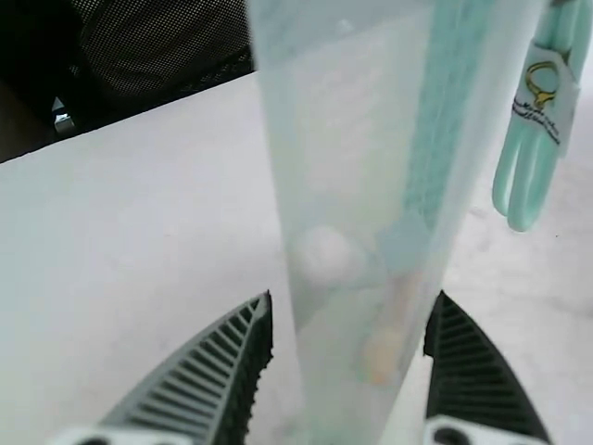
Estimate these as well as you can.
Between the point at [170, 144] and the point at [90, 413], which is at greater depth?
point at [170, 144]
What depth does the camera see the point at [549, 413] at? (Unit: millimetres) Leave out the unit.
209
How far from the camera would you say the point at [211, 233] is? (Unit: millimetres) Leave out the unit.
299
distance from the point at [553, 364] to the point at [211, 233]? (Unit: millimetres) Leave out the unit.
223
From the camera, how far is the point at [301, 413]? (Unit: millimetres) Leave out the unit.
225
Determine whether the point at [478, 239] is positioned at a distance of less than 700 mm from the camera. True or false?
True
